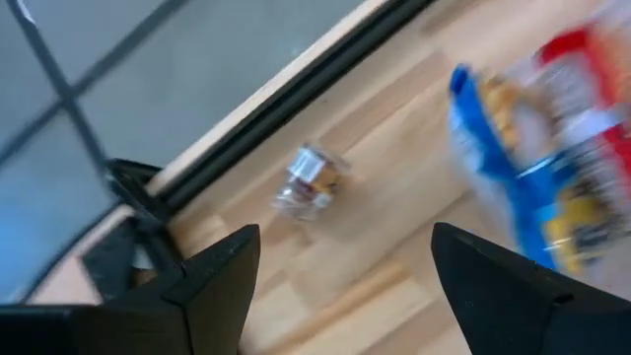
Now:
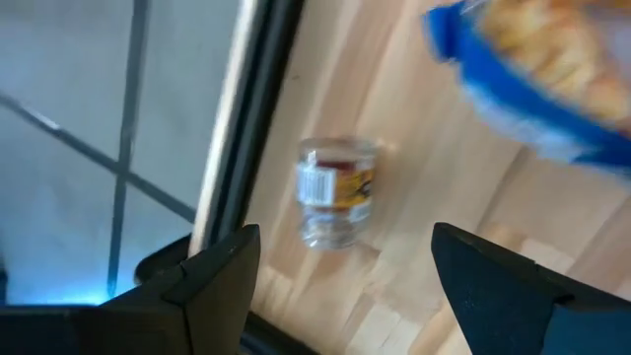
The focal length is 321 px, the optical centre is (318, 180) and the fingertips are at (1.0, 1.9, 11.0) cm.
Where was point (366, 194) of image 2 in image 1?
[332, 191]
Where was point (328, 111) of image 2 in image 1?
[334, 132]
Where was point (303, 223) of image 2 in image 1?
[281, 187]
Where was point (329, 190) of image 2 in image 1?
[314, 173]
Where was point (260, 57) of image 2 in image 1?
[310, 78]
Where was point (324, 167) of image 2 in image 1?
[319, 157]
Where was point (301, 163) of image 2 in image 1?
[303, 148]
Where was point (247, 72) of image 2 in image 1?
[295, 82]
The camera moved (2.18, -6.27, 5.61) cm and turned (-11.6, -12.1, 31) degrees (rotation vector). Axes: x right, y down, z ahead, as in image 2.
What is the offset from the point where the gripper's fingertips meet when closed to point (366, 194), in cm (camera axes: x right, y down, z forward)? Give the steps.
Same point in image 1: (332, 191)
Lens distortion: small
With the camera's turn undone = (332, 191) rotated by (11.6, 12.1, -31) degrees = (385, 100)
Parallax in y = 100 - 194 = -94 px
Pixels from centre = 100 - 180 = -80 px
Depth = (focal length × move down - pixels from centre × move ahead) / parallax = (321 × (-6.27) - (-80) × 5.61) / (-94) = (-2012.67 - (-448.8)) / (-94) = -1563.87 / (-94) = 16.6 cm
Right of the camera = (x - centre x) × depth / focal length = (366 - 318) × 16.6 / 321 = 2.5 cm
Down from the camera = (y - centre y) × depth / focal length = (194 - 180) × 16.6 / 321 = 0.7 cm
From the fingertips = (right, down, depth) - fingertips = (2.5, 0.7, 16.6) - (1.0, 1.9, 11.0) = (1.5, -1.2, 5.6) cm
Would the fingertips close on that exact spot? no
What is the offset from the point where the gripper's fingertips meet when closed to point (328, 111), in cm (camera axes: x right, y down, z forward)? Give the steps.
Same point in image 1: (334, 132)
Lens distortion: small
With the camera's turn undone = (334, 132) rotated by (11.6, 12.1, -31) degrees = (355, 43)
Parallax in y = 43 - 111 = -68 px
Pixels from centre = 43 - 180 = -137 px
Depth = (focal length × move down - pixels from centre × move ahead) / parallax = (321 × (-6.27) - (-137) × 5.61) / (-68) = (-2012.67 - (-768.57)) / (-68) = -1244.1 / (-68) = 18.3 cm
Right of the camera = (x - centre x) × depth / focal length = (328 - 318) × 18.3 / 321 = 0.6 cm
Down from the camera = (y - centre y) × depth / focal length = (111 - 180) × 18.3 / 321 = -3.9 cm
From the fingertips = (right, down, depth) - fingertips = (0.6, -3.9, 18.3) - (1.0, 1.9, 11.0) = (-0.4, -5.8, 7.3) cm
Would the fingertips close on that exact spot? no
